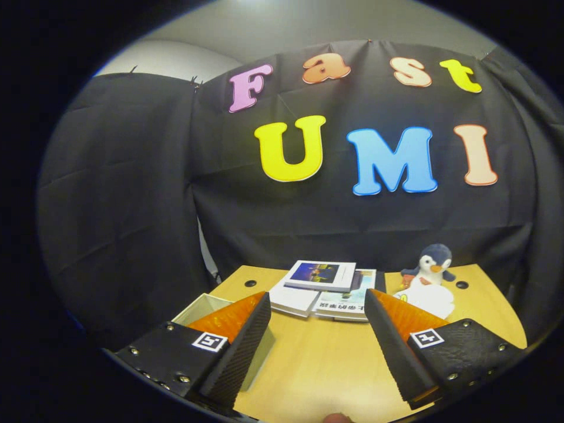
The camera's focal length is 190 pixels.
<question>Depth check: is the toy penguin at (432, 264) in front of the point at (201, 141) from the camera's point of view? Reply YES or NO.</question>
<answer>YES</answer>
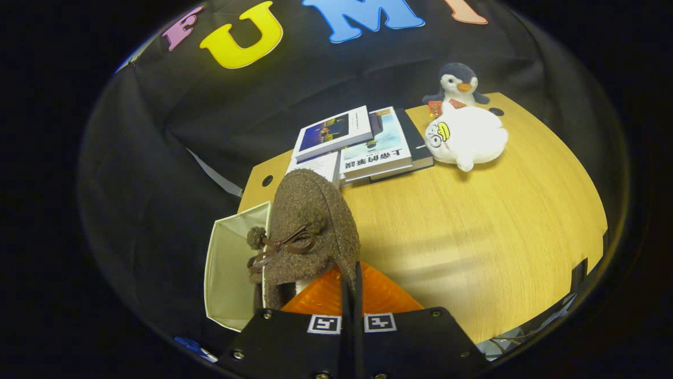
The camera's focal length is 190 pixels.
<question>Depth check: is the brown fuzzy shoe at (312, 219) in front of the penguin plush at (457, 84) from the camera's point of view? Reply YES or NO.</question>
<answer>YES</answer>
